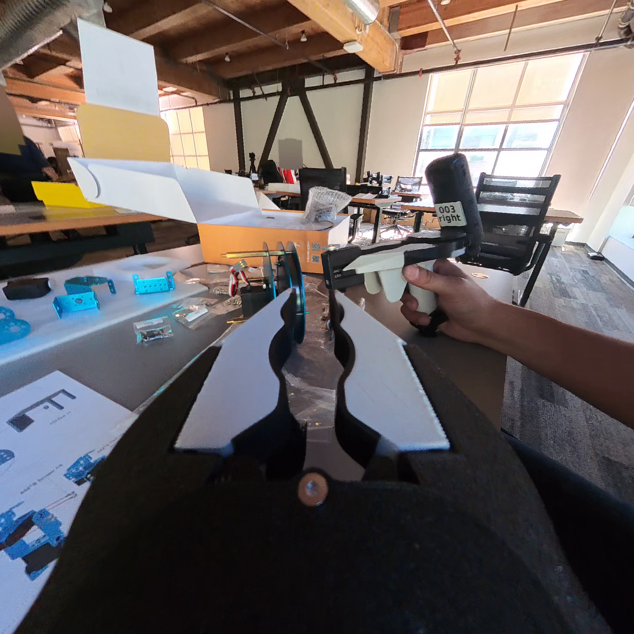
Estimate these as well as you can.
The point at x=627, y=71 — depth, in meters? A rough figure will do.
3.76 m.

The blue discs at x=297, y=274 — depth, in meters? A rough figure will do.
0.27 m.

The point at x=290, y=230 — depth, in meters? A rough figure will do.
0.53 m.

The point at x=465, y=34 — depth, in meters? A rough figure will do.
4.21 m.

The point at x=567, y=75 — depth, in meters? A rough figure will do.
4.11 m.

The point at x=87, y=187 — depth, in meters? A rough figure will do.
0.59 m.

